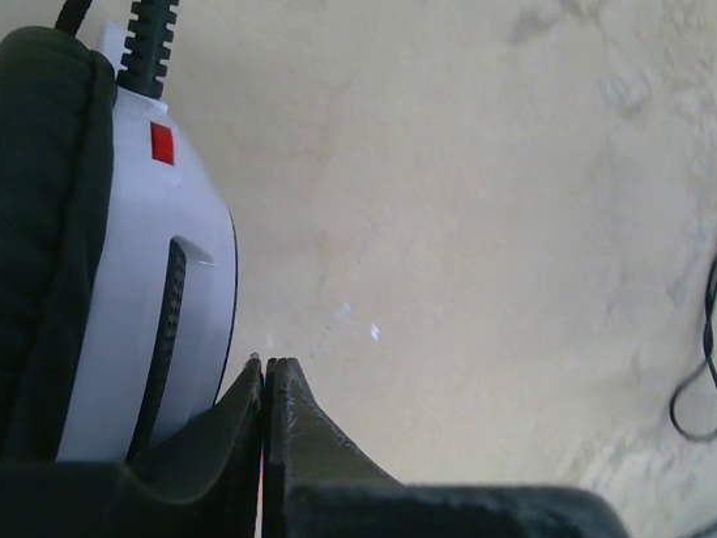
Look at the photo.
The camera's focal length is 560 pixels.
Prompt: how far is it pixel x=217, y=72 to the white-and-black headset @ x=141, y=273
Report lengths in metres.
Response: 0.105 metres

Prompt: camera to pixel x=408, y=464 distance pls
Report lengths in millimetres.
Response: 285 millimetres

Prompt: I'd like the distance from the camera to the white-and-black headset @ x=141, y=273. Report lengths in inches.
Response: 3.8 inches

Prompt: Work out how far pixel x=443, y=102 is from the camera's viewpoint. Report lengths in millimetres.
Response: 239 millimetres

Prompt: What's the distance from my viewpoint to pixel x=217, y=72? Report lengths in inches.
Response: 7.0 inches

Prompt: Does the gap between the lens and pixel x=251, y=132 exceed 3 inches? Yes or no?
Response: yes

